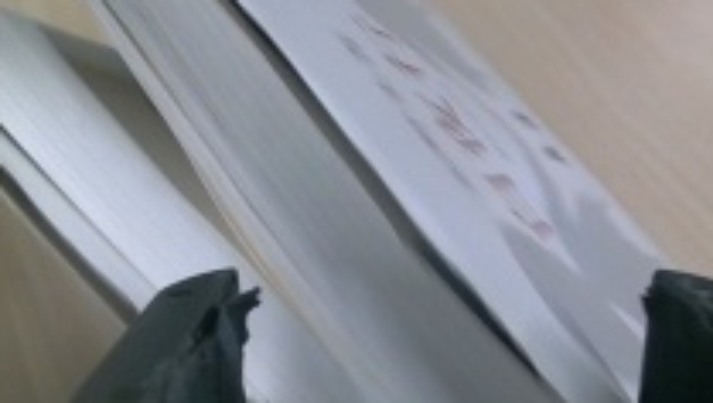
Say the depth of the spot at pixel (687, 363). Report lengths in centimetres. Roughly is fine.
roughly 9 centimetres
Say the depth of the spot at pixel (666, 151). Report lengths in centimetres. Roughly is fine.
roughly 35 centimetres
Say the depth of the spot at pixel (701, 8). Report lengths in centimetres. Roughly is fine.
roughly 42 centimetres
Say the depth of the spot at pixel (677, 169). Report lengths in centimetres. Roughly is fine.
roughly 35 centimetres
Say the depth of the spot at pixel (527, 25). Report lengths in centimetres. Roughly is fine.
roughly 39 centimetres
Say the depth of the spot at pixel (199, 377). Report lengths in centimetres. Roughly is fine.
roughly 8 centimetres
